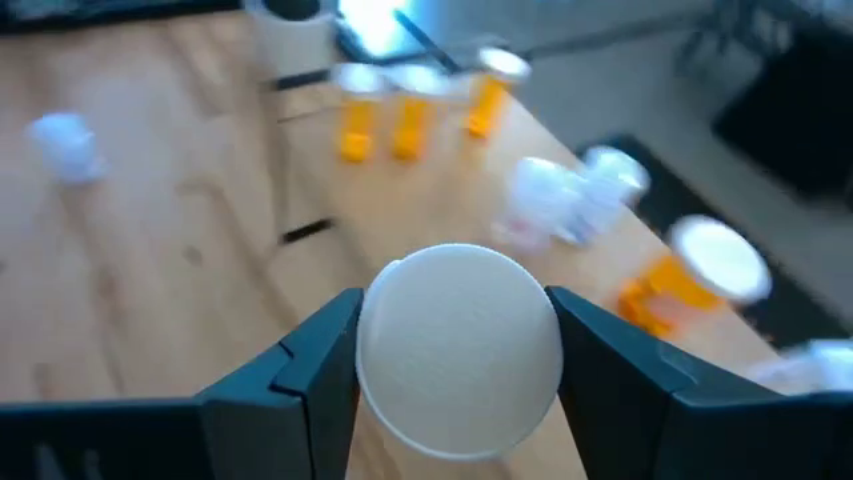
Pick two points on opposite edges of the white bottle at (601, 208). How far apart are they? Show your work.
Real size ≈ 5.7 cm
Edges: (590, 241), (623, 152)
Size in pixels = sqrt((623 - 590)^2 + (241 - 152)^2) = 95 px
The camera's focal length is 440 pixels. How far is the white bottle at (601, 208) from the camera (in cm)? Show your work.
Depth = focal length * real size / size in pixels = 440 * 5.7 / 95 = 26.4 cm
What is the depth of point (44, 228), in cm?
36.7
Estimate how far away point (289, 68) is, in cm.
54.8
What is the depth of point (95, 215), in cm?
38.3
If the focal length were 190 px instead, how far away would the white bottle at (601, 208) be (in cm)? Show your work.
Depth = focal length * real size / size in pixels = 190 * 5.7 / 95 = 11.4 cm
